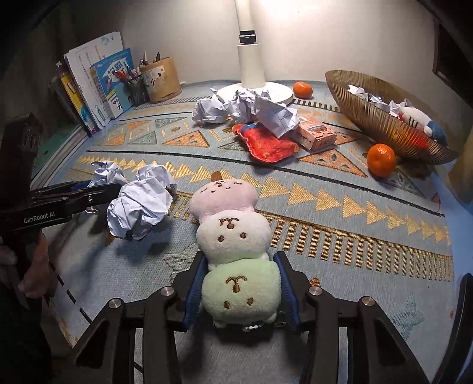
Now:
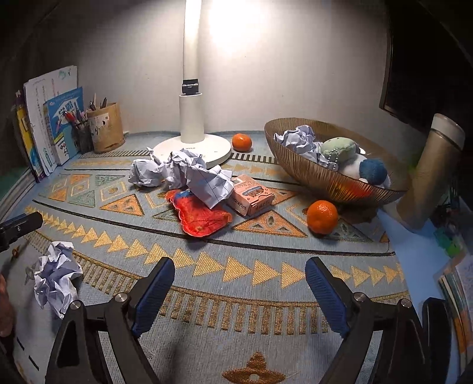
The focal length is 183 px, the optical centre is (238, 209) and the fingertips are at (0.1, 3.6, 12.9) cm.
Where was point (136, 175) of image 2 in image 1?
[200, 112]
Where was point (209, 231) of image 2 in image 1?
[276, 158]
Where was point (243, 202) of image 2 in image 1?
[308, 137]
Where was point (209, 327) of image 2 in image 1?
[271, 246]
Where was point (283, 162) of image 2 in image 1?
[347, 106]
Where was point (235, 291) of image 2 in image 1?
[299, 214]
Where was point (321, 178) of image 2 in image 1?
[383, 124]
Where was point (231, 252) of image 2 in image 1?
[297, 179]
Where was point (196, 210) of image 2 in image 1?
[263, 138]
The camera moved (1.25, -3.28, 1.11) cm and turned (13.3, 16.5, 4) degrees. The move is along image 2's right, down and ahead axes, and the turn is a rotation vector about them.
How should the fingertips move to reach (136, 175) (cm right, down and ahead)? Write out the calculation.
Same point in image 1: (200, 112)
Lens distortion: too large to triangulate
Depth by eye ≈ 23.9 cm
Right of the camera ≈ -15.4 cm
Down from the camera ≈ -5.2 cm
From the fingertips = (right, down, depth) − fingertips = (-15.4, -5.2, 23.9) − (0.1, 3.6, 12.9) = (-15.5, -8.8, 11.0) cm
If I closed now, would that point be between the fingertips? no
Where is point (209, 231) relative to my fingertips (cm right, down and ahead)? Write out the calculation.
Same point in image 1: (276, 158)
Lens distortion: too large to triangulate
Depth by eye ≈ 18.7 cm
Right of the camera = (x − centre x) × depth / focal length = (209 − 238) × 18.7 / 183 = -3.0 cm
Down from the camera = (y − centre y) × depth / focal length = (231 − 209) × 18.7 / 183 = 2.2 cm
From the fingertips = (right, down, depth) − fingertips = (-3.0, 2.2, 18.7) − (0.1, 3.6, 12.9) = (-3.1, -1.4, 5.8) cm
If I closed now, would that point be between the fingertips? no
